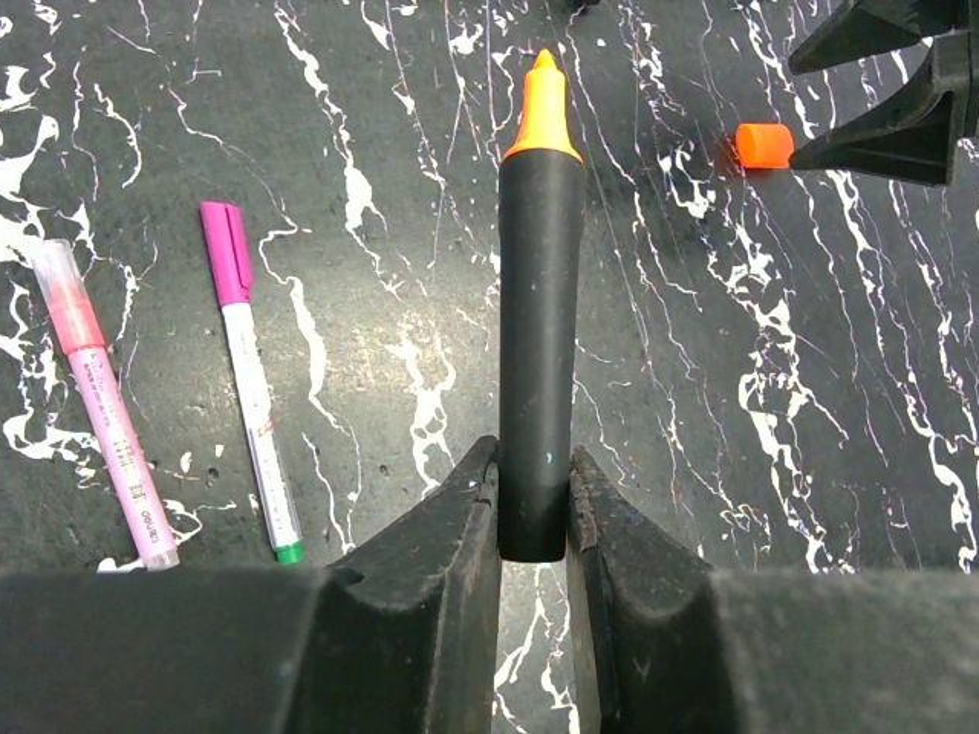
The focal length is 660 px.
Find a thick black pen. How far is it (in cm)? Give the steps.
Location: (543, 176)
Endpoints: (540, 562), (542, 51)
Span in the image = √((542 − 540)² + (562 − 51)²) = 511 px
Real span ≈ 9.8 cm
Depth = focal length × real span ÷ span in the image = 660 × 9.8 ÷ 511 = 12.7 cm
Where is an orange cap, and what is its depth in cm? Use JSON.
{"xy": [764, 141], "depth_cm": 38.9}
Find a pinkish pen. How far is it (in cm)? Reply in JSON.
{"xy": [71, 309], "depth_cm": 22.3}
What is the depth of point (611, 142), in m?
0.35
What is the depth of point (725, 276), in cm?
37.6
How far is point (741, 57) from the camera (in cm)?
40.8
